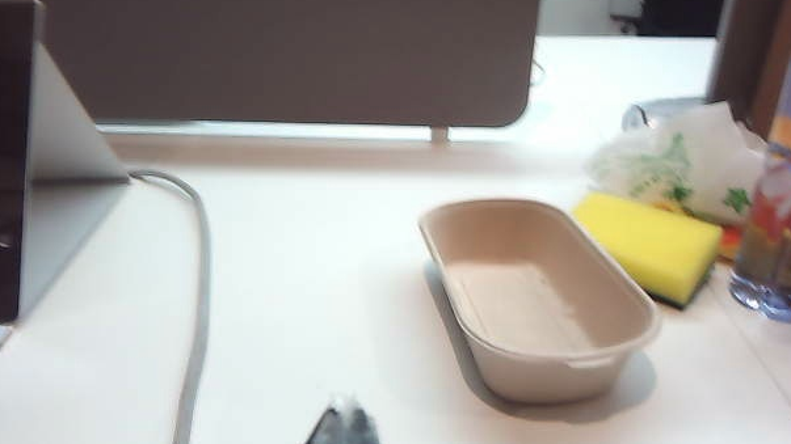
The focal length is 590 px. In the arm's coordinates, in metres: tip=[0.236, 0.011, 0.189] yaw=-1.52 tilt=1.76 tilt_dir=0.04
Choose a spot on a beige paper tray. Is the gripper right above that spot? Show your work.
Beige paper tray: pixel (541, 300)
Spot straight below the gripper: below the picture
Offset right in the picture ≈ 0.096 m
Offset up in the picture ≈ 0.284 m
Picture right, in the arm's axes = (cos(yaw), sin(yaw)) = (cos(-1.52), sin(-1.52)) = (0.051, -0.999)
Picture up, in the arm's axes = (-sin(yaw), cos(yaw)) = (0.999, 0.051)
Move = offset right · picture right + offset up · picture up = 0.096 · (0.051, -0.999) + 0.284 · (0.999, 0.051) = (0.289, -0.081) m
Goal = tip + move = (0.236, 0.011) + (0.289, -0.081) = (0.525, -0.070) m
Distance to move = √(0.289² + (-0.081)²) = 0.300 m
Lined up (within 0.02 m)? 0.300 ≥ 0.02, so no
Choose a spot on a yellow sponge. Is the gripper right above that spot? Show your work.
Yellow sponge: pixel (646, 246)
Spot straight below the gripper: below the picture
Offset right in the picture ≈ 0.171 m
Offset up in the picture ≈ 0.302 m
Picture right, in the arm's axes = (cos(yaw), sin(yaw)) = (cos(-1.52), sin(-1.52)) = (0.051, -0.999)
Picture up, in the arm's axes = (-sin(yaw), cos(yaw)) = (0.999, 0.051)
Move = offset right · picture right + offset up · picture up = 0.171 · (0.051, -0.999) + 0.302 · (0.999, 0.051) = (0.310, -0.155) m
Goal = tip + move = (0.236, 0.011) + (0.310, -0.155) = (0.546, -0.144) m
Distance to move = √(0.310² + (-0.155)²) = 0.347 m
Lined up (within 0.02 m)? 0.347 ≥ 0.02, so no
